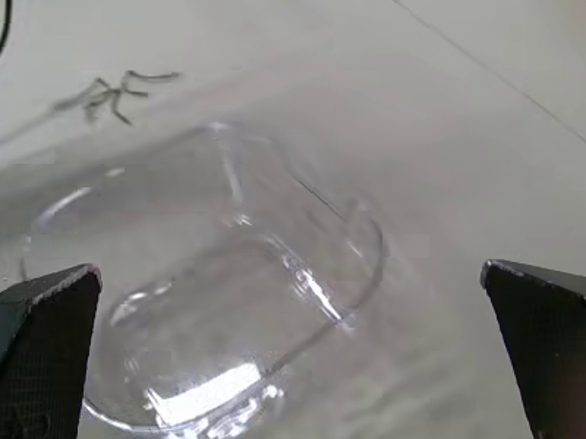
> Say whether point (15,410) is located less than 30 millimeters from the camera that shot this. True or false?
false
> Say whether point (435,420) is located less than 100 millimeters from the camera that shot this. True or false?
false
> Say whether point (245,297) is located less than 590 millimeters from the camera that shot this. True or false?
true
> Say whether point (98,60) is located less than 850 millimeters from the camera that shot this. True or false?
true
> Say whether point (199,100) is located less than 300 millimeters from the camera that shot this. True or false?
false
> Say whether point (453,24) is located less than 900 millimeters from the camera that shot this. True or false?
true
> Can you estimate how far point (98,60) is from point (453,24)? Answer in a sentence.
That's roughly 318 millimeters.
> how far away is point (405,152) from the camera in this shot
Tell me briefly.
Roughly 397 millimeters from the viewpoint.
